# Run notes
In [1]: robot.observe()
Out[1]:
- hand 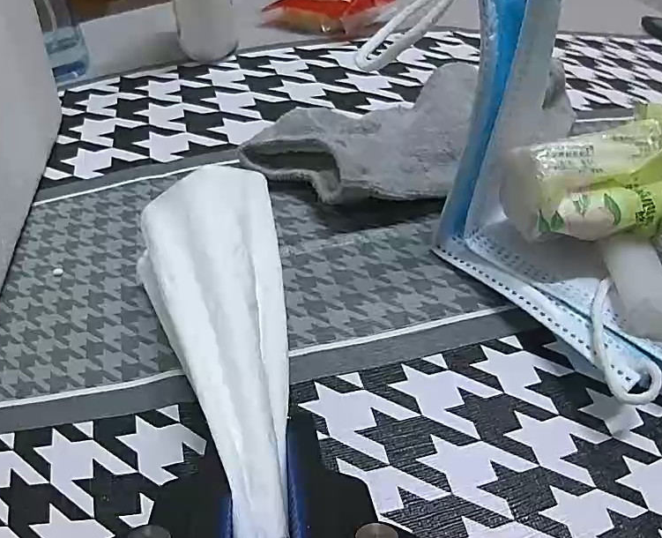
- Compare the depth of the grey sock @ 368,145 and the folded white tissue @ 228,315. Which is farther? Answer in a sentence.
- The grey sock is farther.
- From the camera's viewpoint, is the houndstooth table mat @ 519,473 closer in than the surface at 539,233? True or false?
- True.
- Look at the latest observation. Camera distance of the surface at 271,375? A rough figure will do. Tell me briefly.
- Roughly 12 centimeters from the viewpoint.
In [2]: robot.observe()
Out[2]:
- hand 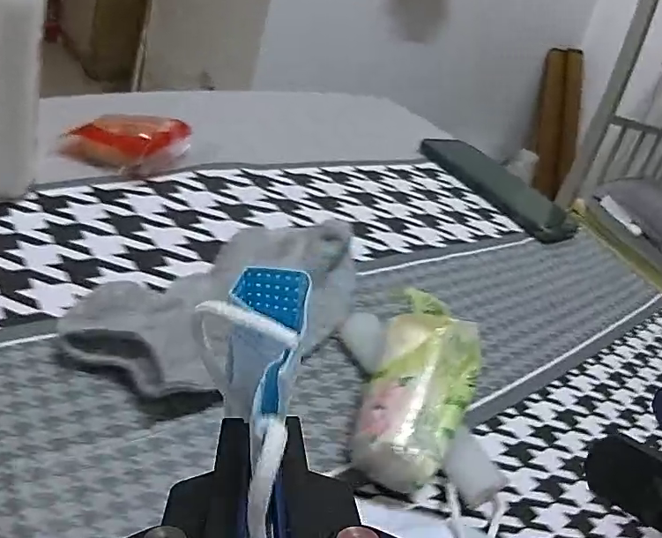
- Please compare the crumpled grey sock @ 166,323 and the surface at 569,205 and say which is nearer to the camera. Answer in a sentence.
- Pretty sure it's the crumpled grey sock @ 166,323.
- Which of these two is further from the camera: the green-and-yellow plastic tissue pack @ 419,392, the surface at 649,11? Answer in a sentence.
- The surface at 649,11 is further away.
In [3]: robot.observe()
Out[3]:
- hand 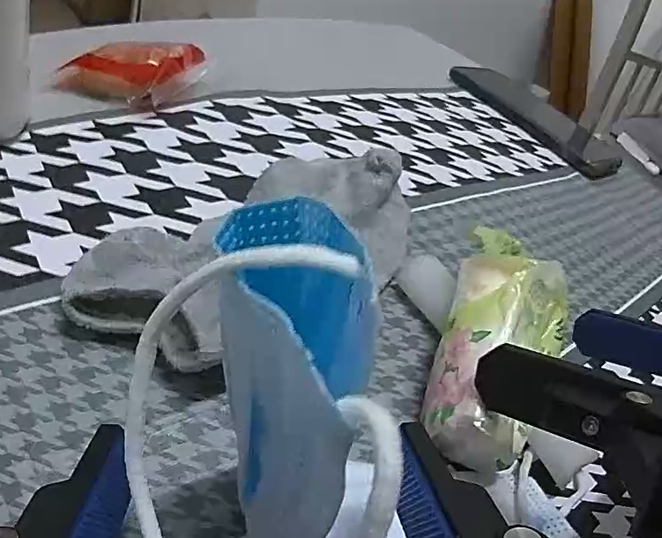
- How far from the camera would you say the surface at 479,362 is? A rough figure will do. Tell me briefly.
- 15 centimeters, roughly.
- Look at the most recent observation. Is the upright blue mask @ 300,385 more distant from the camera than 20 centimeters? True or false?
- False.
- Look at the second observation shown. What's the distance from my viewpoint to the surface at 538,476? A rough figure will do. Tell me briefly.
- Approximately 23 centimeters.
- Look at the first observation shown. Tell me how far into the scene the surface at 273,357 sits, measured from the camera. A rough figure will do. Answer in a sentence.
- The depth is 12 centimeters.
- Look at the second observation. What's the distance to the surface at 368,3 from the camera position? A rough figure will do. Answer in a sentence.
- It's roughly 143 centimeters from the lens.
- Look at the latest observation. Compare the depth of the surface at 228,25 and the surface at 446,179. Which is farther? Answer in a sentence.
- The more distant is the surface at 228,25.
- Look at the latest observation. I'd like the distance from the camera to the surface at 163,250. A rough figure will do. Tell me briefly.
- About 19 centimeters.
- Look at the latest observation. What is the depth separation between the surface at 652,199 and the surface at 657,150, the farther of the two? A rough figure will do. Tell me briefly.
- Something like 94 centimeters.
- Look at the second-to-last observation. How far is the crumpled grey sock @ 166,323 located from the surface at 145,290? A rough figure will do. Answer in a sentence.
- My estimate is 2 centimeters.
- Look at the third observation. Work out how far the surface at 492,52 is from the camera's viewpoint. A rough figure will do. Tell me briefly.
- Depth: 193 centimeters.
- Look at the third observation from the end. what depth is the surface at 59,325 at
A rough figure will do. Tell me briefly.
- Around 16 centimeters.
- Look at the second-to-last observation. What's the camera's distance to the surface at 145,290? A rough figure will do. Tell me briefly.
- Maybe 24 centimeters.
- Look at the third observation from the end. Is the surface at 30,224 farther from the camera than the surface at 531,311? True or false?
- True.
